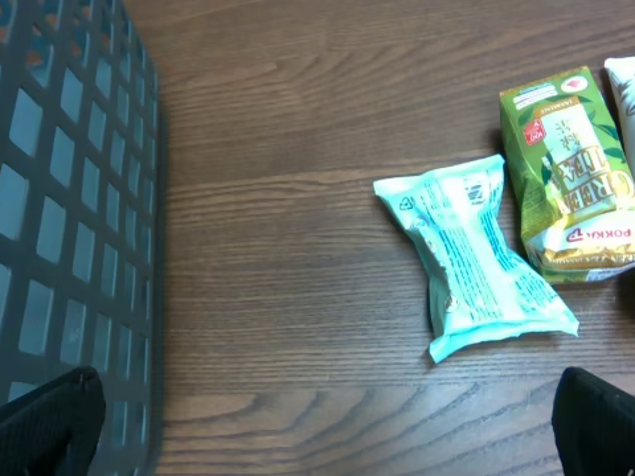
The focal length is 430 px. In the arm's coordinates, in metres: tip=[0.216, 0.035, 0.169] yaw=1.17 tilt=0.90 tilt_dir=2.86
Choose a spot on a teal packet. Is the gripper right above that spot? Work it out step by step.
Teal packet: at (496, 303)
Where the gripper would land: (361, 421)
Offset right in the picture ~ 0.079 m
Offset up in the picture ~ 0.060 m
Picture right, in the arm's axes = (cos(yaw), sin(yaw)) = (cos(1.17), sin(1.17)) = (0.390, 0.921)
Picture up, in the arm's axes = (-sin(yaw), cos(yaw)) = (-0.921, 0.390)
Move = offset right * picture right + offset up * picture up = 0.079 * (0.390, 0.921) + 0.060 * (-0.921, 0.390) = (-0.024, 0.096) m
Target = tip + move = (0.216, 0.035) + (-0.024, 0.096) = (0.192, 0.131) m
Length of the move = sqrt((-0.024)**2 + 0.096**2) = 0.099 m
Lined up (within 0.02 m)? 0.099 >= 0.02, so no
